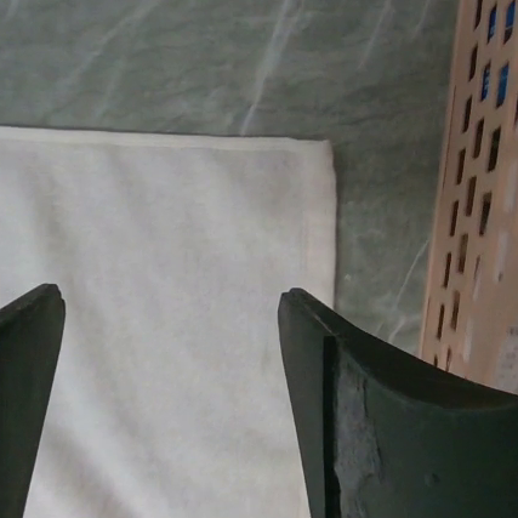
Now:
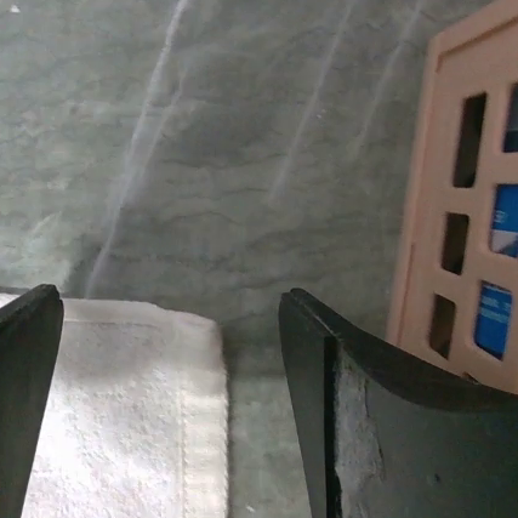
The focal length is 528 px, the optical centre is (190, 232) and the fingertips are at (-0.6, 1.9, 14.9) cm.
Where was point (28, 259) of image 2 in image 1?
[206, 113]
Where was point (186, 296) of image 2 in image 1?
[304, 132]
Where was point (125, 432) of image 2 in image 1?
[268, 219]
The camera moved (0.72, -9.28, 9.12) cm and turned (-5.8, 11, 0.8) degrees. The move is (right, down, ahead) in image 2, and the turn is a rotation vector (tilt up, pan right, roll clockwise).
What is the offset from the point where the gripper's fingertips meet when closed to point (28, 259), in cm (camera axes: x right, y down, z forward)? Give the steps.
Match in image 1: (206, 113)
Lens distortion: small
Corrected for the turn = (206, 113) rotated by (5.8, -11, -0.8) degrees = (101, 54)
Parallax in y = 54 − 259 = -205 px
Pixels from centre = 54 − 232 = -178 px
Depth = (focal length × move down − pixels from centre × move ahead) / parallax = (528 × (-9.28) − (-178) × 9.12) / (-205) = (-4899.84 − (-1623.36)) / (-205) = -3276.48 / (-205) = 16.0 cm
Right of the camera = (x − centre x) × depth / focal length = (28 − 190) × 16.0 / 528 = -4.9 cm
Down from the camera = (y − centre y) × depth / focal length = (259 − 232) × 16.0 / 528 = 0.8 cm
From the fingertips = (right, down, depth) − fingertips = (-4.9, 0.8, 16.0) − (-0.6, 1.9, 14.9) = (-4.3, -1.1, 1.1) cm
Is that point where the fingertips would close? no
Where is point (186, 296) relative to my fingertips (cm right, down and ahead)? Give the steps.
Match in image 1: (304, 132)
Lens distortion: small
Corrected for the turn = (304, 132) rotated by (5.8, -11, -0.8) degrees = (201, 77)
Parallax in y = 77 − 296 = -219 px
Pixels from centre = 77 − 232 = -155 px
Depth = (focal length × move down − pixels from centre × move ahead) / parallax = (528 × (-9.28) − (-155) × 9.12) / (-219) = (-4899.84 − (-1413.6)) / (-219) = -3486.24 / (-219) = 15.9 cm
Right of the camera = (x − centre x) × depth / focal length = (186 − 190) × 15.9 / 528 = -0.1 cm
Down from the camera = (y − centre y) × depth / focal length = (296 − 232) × 15.9 / 528 = 1.9 cm
From the fingertips = (right, down, depth) − fingertips = (-0.1, 1.9, 15.9) − (-0.6, 1.9, 14.9) = (0.5, 0.0, 1.0) cm
Is that point where the fingertips would close? maybe
